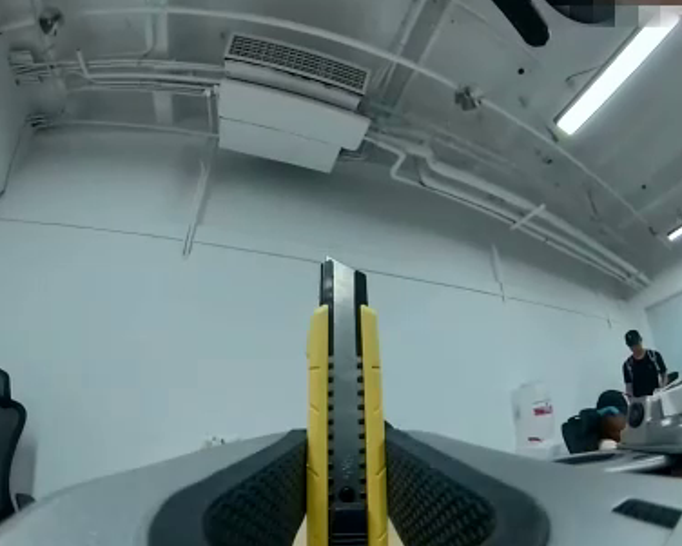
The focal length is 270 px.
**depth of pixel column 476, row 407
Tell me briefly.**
Maybe 1.70 m.

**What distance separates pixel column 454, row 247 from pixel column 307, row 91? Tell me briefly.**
Just about 1.74 m.

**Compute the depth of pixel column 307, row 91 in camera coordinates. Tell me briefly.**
Roughly 1.59 m.

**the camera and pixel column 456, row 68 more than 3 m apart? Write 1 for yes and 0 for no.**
0

